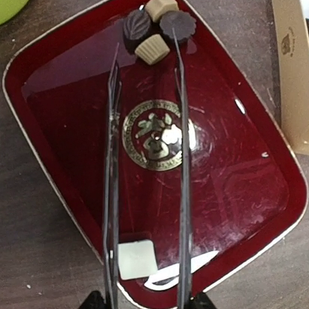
**Question:** Does the chocolate at (177, 23) appear on the left or right relative to the tool tip?
**Answer:** Right.

**Question:** What advance is still needed to bring the fingertips level with the pale cube at (137, 258) in mm?
**Answer:** Approx. 69 millimeters.

**Question:** Estimate how much forward motion is left before the fingertips draw level with the chocolate at (177, 23). Use mm.
**Answer:** Approx. 147 millimeters.

**Question:** Lateral shift needed to align the end effector with the pale cube at (137, 258) in mm?
**Answer:** 7 millimeters left.

